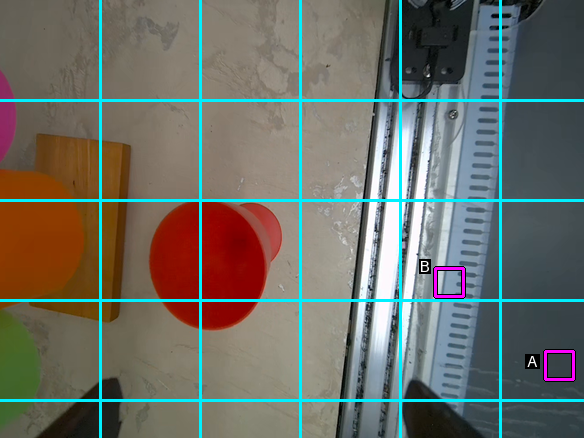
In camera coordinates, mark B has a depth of 35.3 centimetres.
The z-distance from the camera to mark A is 35.0 centimetres.
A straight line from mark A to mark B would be 13.5 centimetres long.
